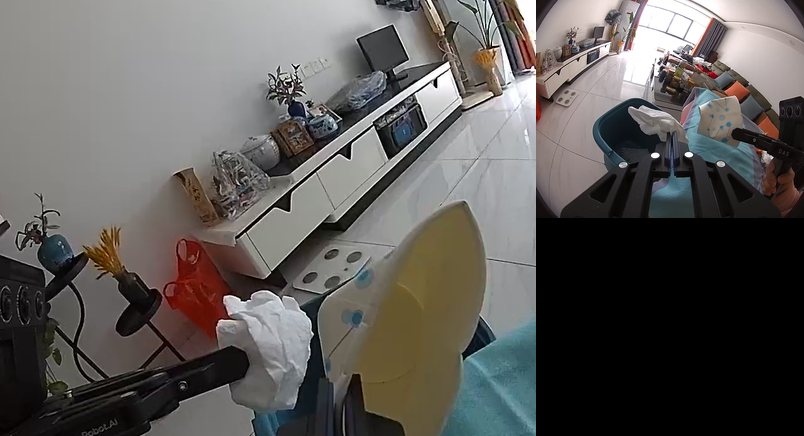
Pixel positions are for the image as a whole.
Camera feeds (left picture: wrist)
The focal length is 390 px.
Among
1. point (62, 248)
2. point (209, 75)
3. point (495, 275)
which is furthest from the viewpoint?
point (209, 75)

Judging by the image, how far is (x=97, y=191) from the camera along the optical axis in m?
1.574

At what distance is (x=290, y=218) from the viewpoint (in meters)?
1.697

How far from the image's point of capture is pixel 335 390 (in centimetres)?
10.5

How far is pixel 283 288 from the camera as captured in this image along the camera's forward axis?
5.570 ft

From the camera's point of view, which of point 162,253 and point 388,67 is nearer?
point 162,253

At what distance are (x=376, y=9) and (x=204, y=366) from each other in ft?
9.396

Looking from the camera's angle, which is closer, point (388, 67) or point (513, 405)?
point (513, 405)

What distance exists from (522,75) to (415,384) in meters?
3.575

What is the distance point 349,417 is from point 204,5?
2100 mm

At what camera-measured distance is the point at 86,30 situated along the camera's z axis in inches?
59.58

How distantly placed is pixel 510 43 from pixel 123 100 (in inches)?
117.61

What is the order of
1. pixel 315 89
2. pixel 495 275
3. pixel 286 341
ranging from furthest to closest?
pixel 315 89 > pixel 495 275 > pixel 286 341

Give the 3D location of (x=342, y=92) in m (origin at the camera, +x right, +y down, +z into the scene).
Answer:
(0.417, -0.762, 2.208)

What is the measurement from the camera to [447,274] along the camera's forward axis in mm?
121

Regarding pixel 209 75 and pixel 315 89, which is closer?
pixel 209 75

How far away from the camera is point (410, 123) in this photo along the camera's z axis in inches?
82.03

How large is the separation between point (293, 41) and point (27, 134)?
4.797 ft

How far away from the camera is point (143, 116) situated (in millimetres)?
1673

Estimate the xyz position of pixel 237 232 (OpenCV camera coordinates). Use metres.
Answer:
(-0.125, 0.059, 1.565)

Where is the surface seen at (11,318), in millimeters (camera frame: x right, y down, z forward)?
(-136, 43, 165)

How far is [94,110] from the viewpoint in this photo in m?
1.557

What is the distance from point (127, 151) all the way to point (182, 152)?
0.265 meters
